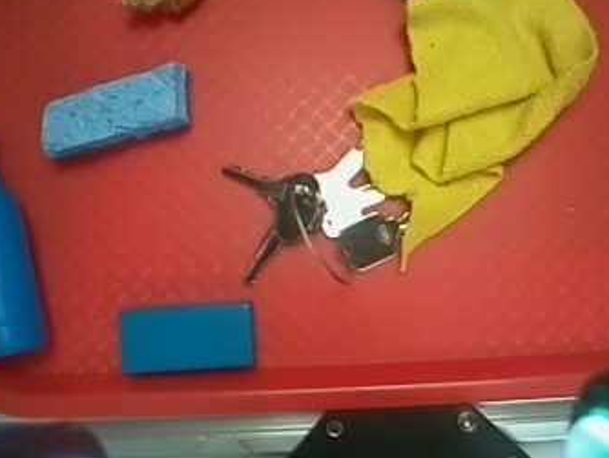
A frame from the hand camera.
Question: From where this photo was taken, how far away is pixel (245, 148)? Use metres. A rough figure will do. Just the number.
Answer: 0.29

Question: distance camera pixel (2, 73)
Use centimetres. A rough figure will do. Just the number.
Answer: 30

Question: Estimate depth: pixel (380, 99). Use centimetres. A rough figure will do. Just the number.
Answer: 27

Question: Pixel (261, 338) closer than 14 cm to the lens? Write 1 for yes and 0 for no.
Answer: 0

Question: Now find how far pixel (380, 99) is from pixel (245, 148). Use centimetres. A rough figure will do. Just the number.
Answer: 7

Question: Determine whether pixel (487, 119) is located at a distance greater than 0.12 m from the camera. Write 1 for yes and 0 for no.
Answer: 1

